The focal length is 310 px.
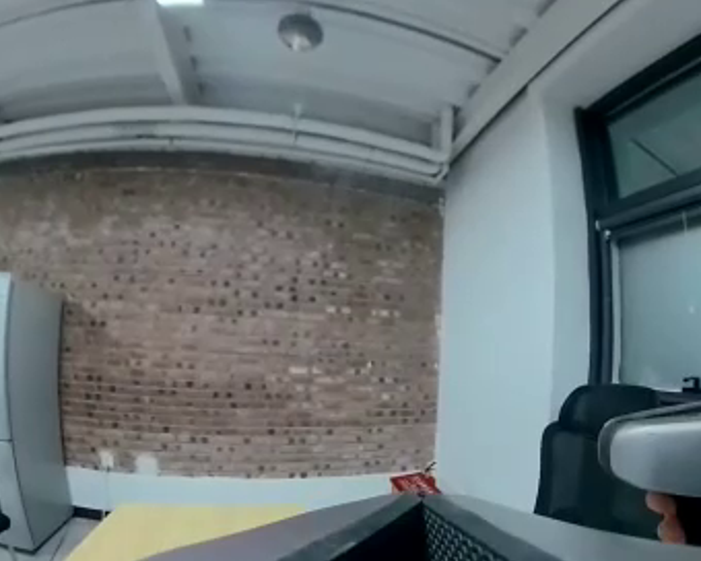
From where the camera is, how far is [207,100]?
81.45 inches

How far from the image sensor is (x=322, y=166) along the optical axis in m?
2.25

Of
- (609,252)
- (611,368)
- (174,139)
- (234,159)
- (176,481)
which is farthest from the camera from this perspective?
(234,159)

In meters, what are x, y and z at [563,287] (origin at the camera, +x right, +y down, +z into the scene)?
(0.882, 0.000, 1.115)

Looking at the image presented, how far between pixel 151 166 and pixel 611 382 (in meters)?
2.94

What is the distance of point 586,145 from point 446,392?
5.636ft

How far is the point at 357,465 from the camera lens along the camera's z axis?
1.85 m

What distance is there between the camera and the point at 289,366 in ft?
6.34

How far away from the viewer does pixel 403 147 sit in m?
1.90

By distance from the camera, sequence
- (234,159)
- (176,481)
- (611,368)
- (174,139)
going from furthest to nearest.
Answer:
(234,159) > (174,139) > (176,481) > (611,368)

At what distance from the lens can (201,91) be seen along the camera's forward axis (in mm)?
1982

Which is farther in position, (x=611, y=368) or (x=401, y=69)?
(x=401, y=69)

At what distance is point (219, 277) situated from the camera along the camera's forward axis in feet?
6.47

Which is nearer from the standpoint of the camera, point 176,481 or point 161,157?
point 176,481

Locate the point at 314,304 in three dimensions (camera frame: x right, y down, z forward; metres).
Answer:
(-0.235, 0.149, 2.040)

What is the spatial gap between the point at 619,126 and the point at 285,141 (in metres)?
1.88

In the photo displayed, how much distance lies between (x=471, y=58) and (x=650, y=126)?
1.02m

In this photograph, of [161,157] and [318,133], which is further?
[161,157]

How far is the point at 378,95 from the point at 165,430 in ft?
8.18

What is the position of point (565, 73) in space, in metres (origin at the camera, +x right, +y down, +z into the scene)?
(0.942, -1.044, 1.165)

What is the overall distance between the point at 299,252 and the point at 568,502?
1.95 m

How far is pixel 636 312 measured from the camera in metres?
0.98

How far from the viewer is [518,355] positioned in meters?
1.27
